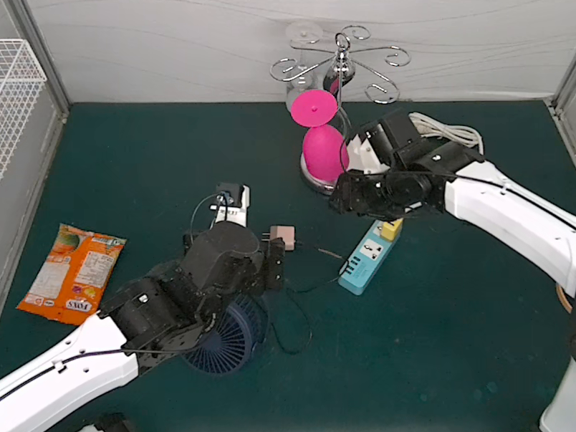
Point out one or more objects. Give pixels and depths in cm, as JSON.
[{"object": "orange snack packet", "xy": [77, 269], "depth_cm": 93.5}]
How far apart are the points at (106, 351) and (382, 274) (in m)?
0.585
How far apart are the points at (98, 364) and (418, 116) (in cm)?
89.2
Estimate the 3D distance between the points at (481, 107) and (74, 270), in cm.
93.9
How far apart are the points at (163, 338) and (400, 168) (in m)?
0.384
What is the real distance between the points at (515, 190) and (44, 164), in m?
1.005
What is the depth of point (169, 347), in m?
0.524
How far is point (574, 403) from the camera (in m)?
0.594
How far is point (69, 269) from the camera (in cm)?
93.5
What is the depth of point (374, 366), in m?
0.863
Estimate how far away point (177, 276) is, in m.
0.568
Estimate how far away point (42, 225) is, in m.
1.023
